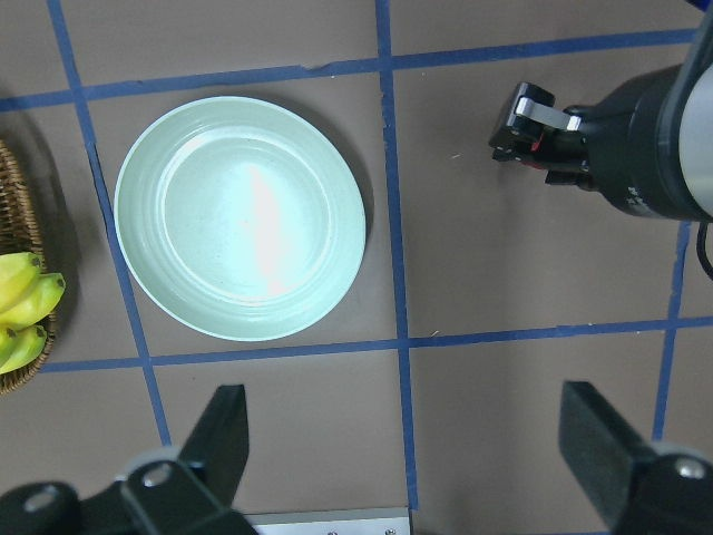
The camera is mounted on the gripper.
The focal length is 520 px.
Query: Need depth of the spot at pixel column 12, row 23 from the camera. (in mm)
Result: Maybe 385 mm.
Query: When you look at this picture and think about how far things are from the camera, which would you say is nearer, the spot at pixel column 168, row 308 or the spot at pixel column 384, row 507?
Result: The spot at pixel column 168, row 308 is closest.
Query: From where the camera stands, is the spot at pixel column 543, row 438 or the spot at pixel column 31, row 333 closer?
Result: The spot at pixel column 31, row 333 is closer.
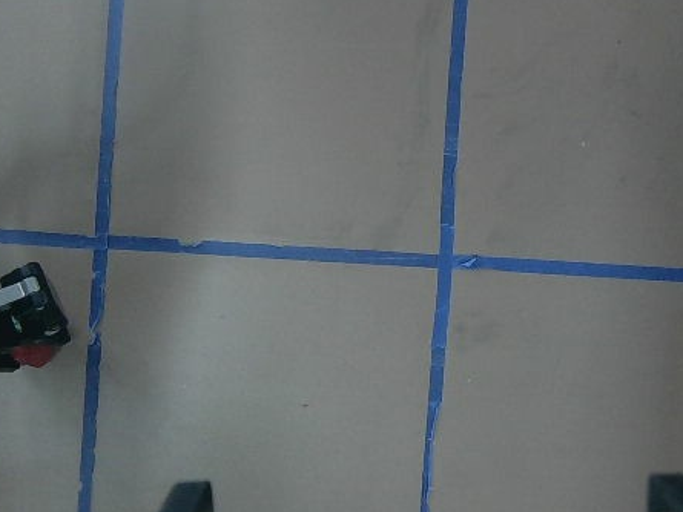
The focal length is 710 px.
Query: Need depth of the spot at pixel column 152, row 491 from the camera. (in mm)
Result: Maybe 512 mm.
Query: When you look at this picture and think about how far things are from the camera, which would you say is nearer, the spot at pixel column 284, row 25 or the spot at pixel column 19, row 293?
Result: The spot at pixel column 19, row 293 is closest.
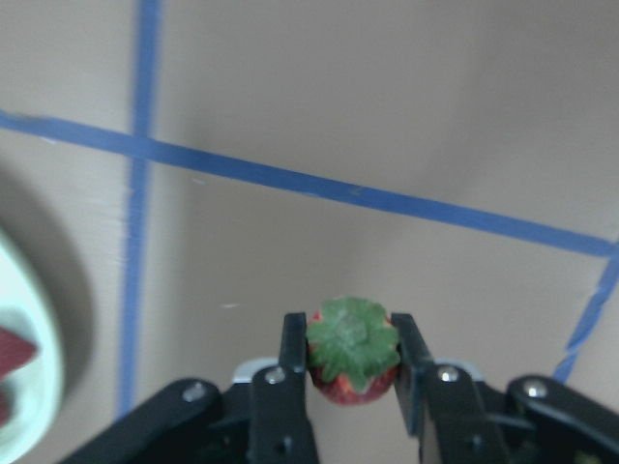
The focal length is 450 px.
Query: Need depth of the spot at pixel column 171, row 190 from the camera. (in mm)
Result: Maybe 205 mm.
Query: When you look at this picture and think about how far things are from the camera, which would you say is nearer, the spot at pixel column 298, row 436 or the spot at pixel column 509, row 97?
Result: The spot at pixel column 298, row 436 is closest.
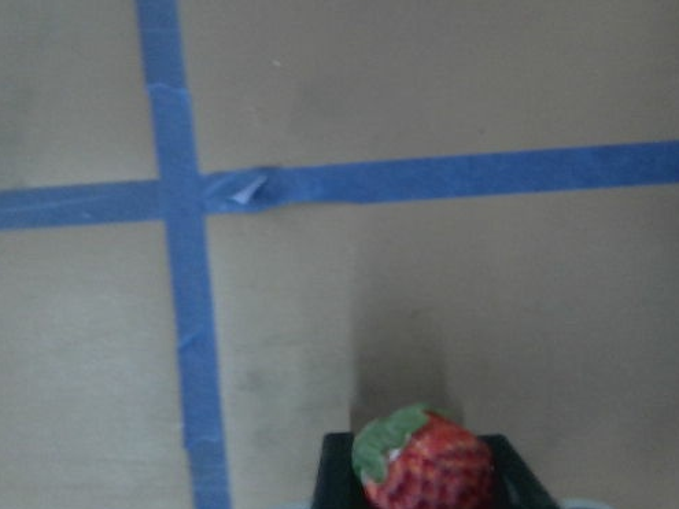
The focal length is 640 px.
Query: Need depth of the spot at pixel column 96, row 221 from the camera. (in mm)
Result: Maybe 160 mm.
